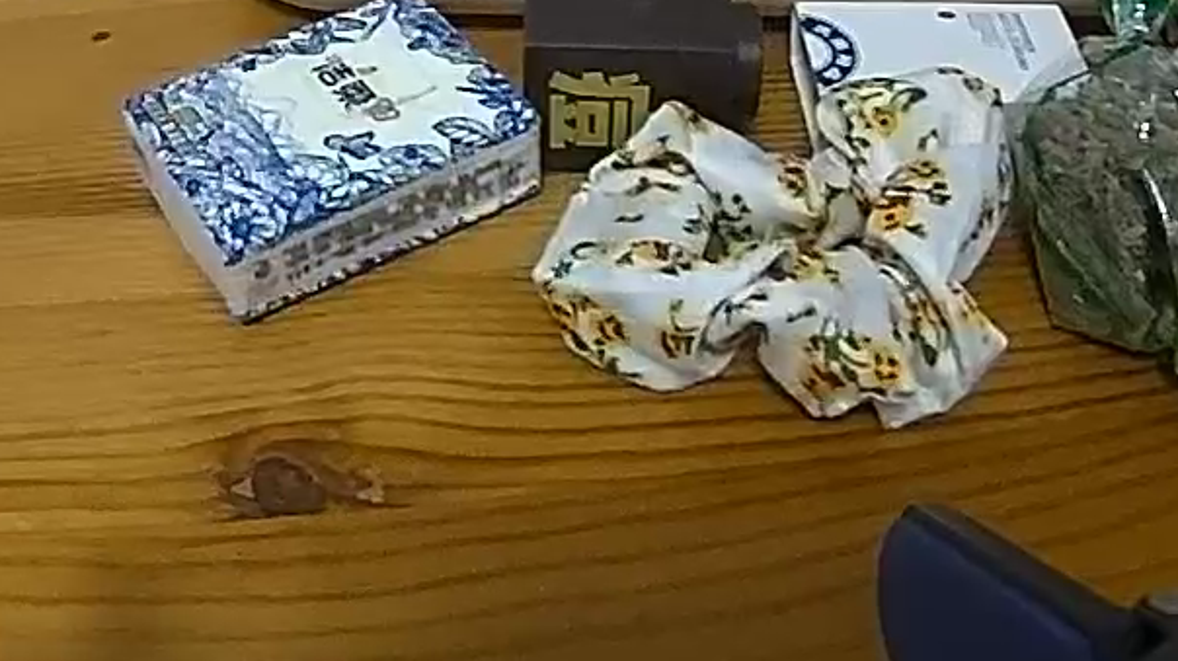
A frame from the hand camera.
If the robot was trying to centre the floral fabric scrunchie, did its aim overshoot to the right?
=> no
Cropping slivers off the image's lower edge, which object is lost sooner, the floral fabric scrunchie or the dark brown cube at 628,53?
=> the floral fabric scrunchie
